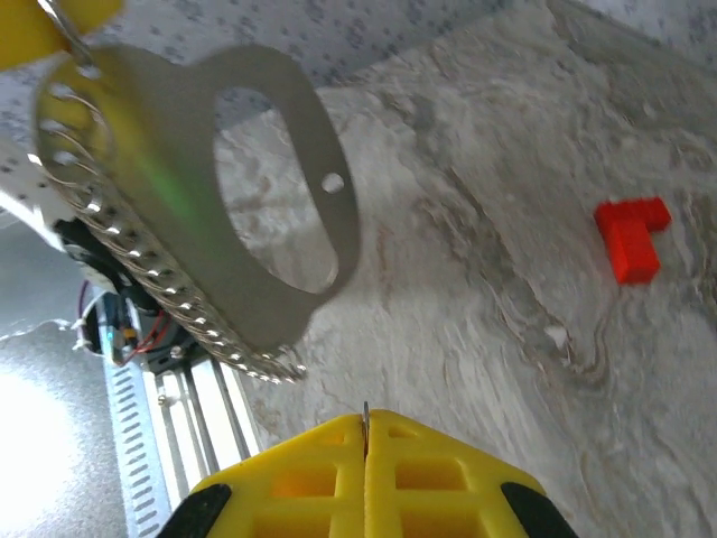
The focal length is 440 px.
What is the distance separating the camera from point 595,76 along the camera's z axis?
0.616 metres

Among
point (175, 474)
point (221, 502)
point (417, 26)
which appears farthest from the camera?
point (417, 26)

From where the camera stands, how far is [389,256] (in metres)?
0.497

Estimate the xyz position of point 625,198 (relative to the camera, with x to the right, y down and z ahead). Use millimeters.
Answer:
(299, -79, 489)

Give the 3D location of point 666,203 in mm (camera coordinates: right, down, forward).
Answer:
(337, -73, 477)

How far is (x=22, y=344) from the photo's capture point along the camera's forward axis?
0.506 meters

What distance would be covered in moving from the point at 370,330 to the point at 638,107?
0.465 meters

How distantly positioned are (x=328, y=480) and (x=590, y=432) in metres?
0.365

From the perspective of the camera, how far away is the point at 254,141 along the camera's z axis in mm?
653

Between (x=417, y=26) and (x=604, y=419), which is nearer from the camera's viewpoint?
(x=604, y=419)

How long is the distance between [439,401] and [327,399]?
0.104 m

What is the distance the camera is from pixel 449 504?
59 millimetres

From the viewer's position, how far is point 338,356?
0.437 metres

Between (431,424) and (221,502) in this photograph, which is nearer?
(221,502)

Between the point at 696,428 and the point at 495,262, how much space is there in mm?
221

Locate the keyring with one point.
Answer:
(76, 43)

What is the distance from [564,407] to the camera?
0.377 metres

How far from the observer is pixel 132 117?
12.0 centimetres
